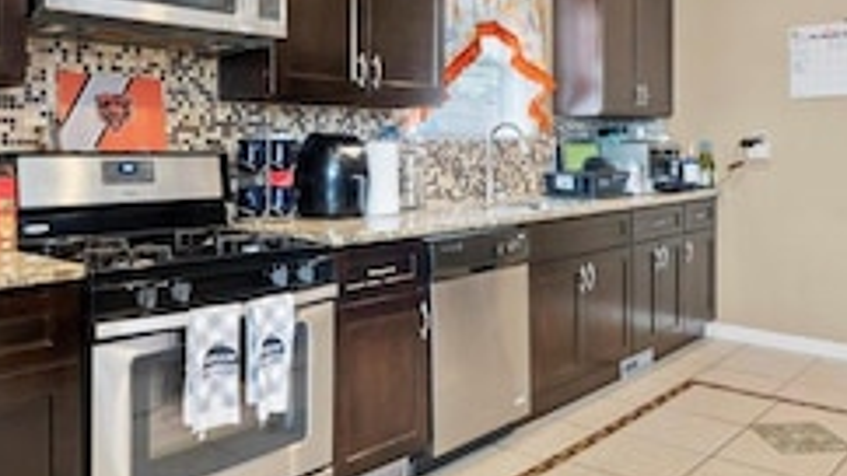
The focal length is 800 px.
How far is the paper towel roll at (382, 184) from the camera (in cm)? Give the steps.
Edges: (382, 139), (382, 219)
Real size ≈ 32.1 cm
Apparent size = 219 - 139 = 80 px
Depth = focal length · real size / apparent size = 800 · 32.1 / 80 = 321.0 cm
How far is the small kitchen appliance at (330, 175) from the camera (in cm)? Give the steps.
Edges: (330, 132), (330, 218)
Real size ≈ 33.4 cm
Apparent size = 218 - 132 = 86 px
Depth = focal length · real size / apparent size = 800 · 33.4 / 86 = 310.7 cm
